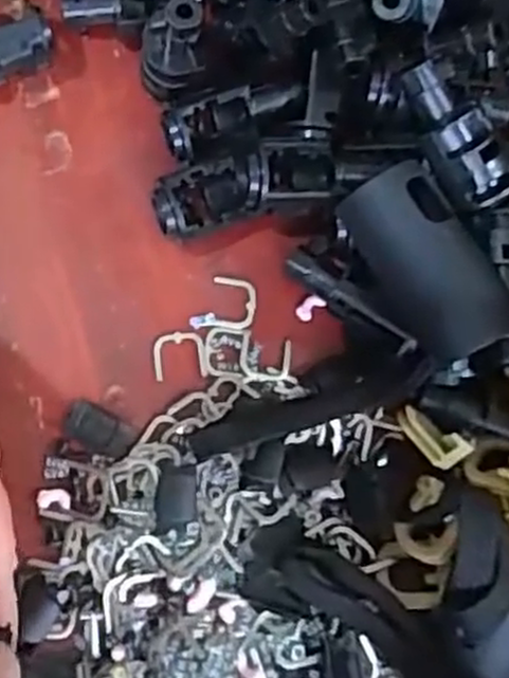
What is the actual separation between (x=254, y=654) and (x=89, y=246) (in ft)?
0.489

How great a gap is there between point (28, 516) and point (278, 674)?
0.097 m

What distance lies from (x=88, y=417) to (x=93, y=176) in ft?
0.301

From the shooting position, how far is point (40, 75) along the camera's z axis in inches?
11.46

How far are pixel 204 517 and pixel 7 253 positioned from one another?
0.387 ft

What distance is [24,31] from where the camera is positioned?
0.879 feet

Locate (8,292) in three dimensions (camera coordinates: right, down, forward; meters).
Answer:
(-0.091, -0.017, 0.282)

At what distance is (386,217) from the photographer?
249mm

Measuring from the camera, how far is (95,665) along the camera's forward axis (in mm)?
268

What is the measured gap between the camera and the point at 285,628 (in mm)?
276

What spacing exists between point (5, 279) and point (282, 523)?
0.427 feet

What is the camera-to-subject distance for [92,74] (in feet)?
0.975

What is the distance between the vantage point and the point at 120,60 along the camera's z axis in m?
0.299

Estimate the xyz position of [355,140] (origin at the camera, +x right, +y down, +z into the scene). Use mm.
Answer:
(36, -72, 280)

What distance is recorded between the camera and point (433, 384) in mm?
283

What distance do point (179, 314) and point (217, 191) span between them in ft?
0.158

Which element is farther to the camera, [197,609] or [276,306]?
[276,306]

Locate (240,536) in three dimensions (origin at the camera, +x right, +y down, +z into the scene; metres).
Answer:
(-0.006, 0.066, 0.280)

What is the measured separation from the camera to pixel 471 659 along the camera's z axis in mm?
255
